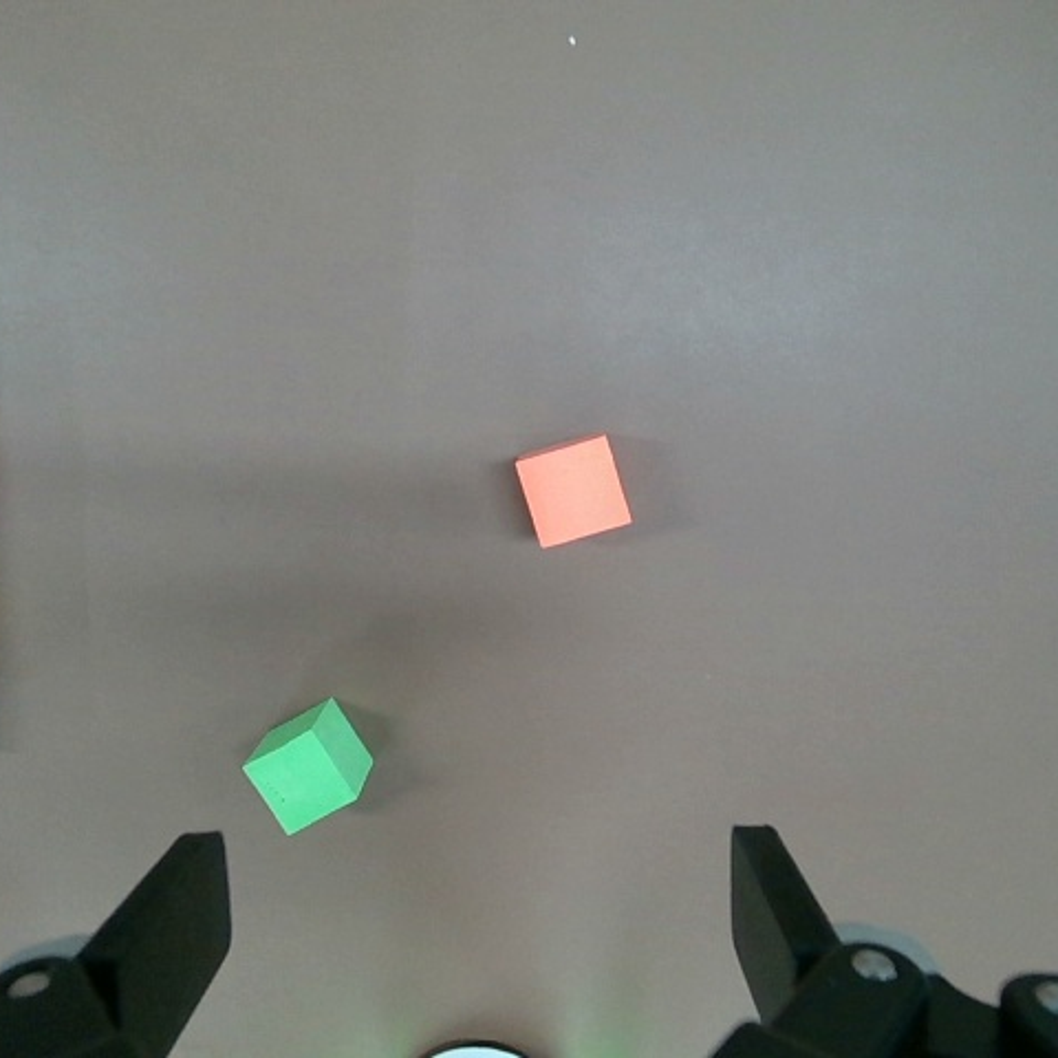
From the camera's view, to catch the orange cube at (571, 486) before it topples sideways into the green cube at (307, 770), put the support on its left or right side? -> left
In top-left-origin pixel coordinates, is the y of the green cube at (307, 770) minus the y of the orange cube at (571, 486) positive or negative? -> positive
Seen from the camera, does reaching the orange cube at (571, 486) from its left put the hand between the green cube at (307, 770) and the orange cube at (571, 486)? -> yes
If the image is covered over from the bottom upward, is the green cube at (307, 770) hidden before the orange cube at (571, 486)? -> yes
